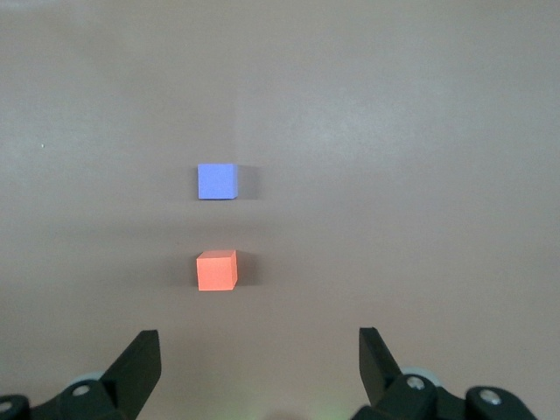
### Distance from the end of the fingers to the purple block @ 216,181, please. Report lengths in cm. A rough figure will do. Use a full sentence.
From the end effector fingertips to the purple block @ 216,181 it is 45cm.

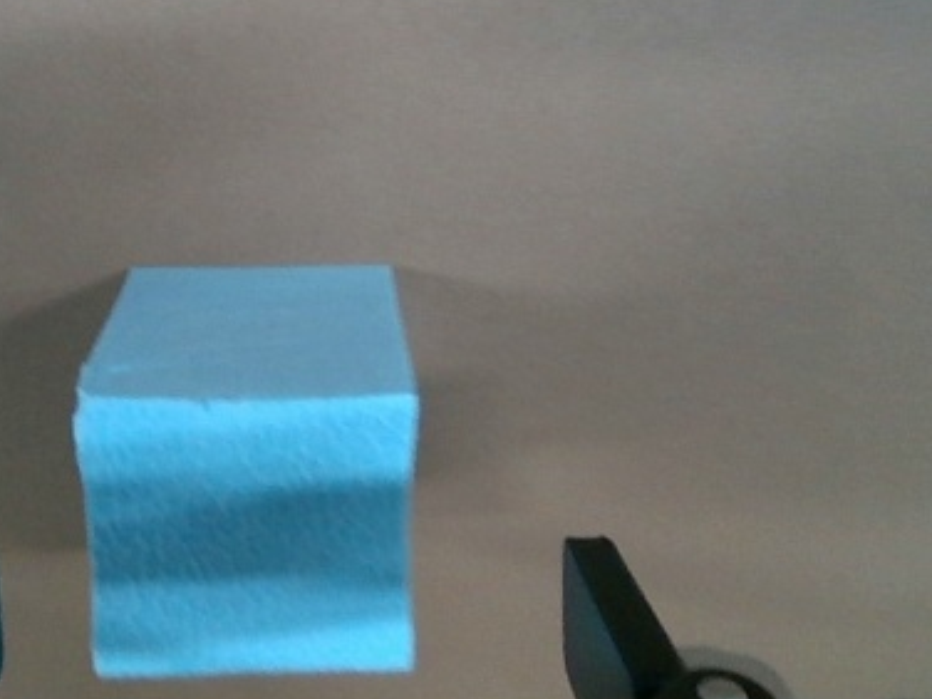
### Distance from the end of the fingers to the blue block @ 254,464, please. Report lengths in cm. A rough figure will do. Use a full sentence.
From the end effector fingertips to the blue block @ 254,464 it is 3cm.

